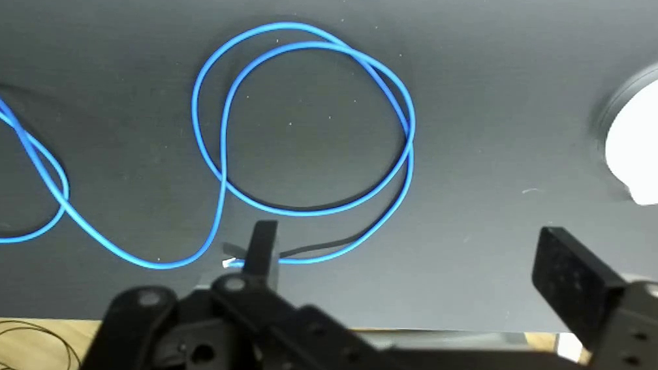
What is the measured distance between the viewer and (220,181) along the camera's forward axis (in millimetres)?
595

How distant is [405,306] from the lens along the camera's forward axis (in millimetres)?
714

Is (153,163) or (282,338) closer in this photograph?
(282,338)

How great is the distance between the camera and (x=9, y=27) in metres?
0.49

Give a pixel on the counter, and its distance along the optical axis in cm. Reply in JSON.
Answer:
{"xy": [487, 179], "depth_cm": 59.4}

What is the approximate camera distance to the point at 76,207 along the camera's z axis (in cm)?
61.9

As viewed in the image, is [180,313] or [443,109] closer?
[180,313]

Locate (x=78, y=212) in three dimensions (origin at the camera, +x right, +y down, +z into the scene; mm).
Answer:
(-329, 36, 622)

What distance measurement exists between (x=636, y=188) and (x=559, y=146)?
0.10 meters

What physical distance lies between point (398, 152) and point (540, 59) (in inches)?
7.11

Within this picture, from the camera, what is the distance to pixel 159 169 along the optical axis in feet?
1.93

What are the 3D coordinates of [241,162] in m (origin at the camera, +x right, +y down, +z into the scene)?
(-0.107, -0.028, 0.581)

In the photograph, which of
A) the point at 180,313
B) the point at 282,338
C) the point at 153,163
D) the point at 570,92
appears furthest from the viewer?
the point at 153,163

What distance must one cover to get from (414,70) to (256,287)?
447 mm

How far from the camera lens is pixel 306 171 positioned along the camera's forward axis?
1.927 ft

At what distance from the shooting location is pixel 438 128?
0.56 m

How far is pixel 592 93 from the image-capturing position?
536 millimetres

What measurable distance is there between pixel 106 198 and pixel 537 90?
53.6 cm
